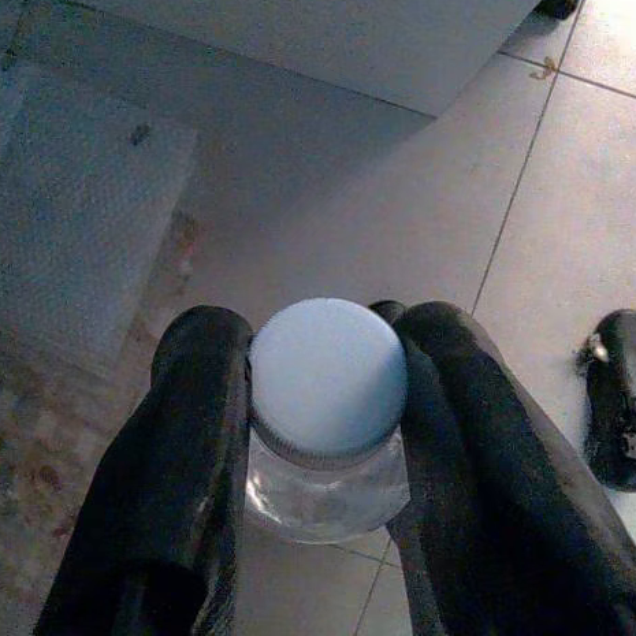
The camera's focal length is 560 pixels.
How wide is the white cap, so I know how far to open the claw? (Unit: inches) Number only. 0.9
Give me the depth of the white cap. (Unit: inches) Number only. 3.4
